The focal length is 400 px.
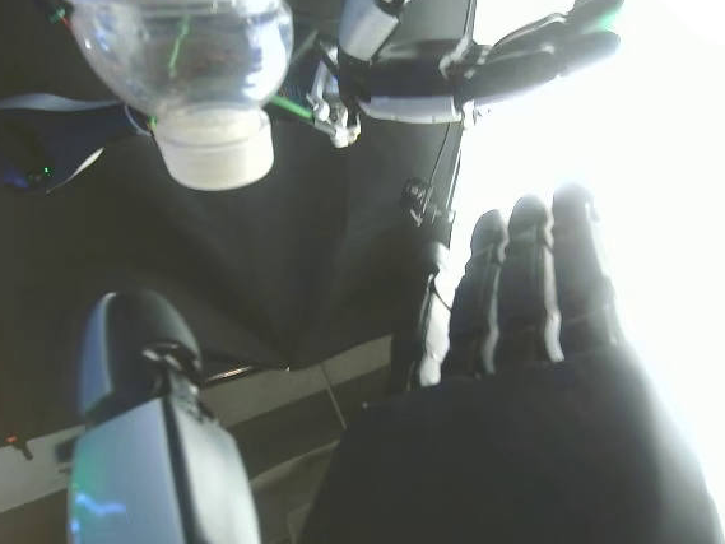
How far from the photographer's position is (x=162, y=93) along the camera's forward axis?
0.367 ft

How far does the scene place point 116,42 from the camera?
0.329 feet

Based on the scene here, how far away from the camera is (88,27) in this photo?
100 mm

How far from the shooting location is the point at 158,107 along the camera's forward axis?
0.12 m

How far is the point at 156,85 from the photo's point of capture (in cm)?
10.9

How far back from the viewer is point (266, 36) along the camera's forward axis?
109 mm

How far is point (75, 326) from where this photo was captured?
776 mm
